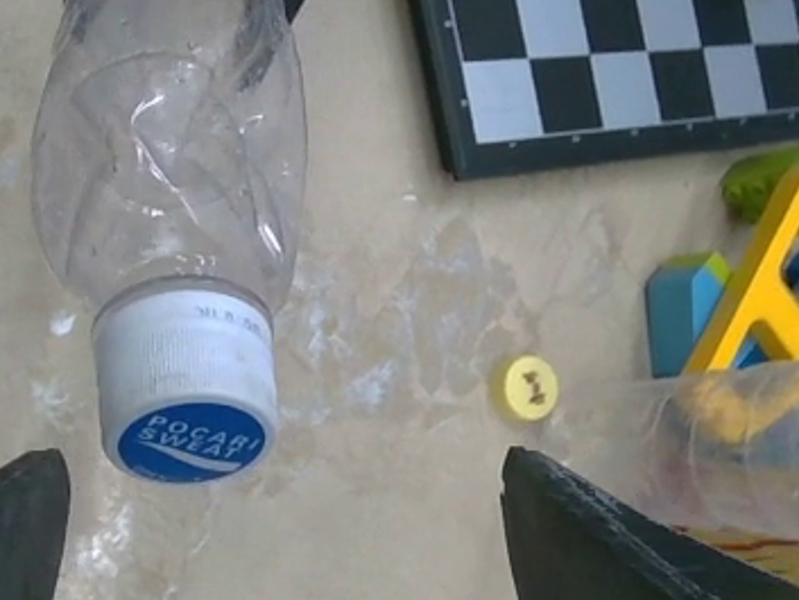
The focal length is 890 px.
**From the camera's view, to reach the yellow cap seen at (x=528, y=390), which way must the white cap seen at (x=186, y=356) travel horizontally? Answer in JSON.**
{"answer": "right"}

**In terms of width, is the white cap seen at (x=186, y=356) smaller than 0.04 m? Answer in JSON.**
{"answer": true}

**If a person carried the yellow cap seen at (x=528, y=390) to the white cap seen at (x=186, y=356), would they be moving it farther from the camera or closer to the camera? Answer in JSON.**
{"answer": "closer"}

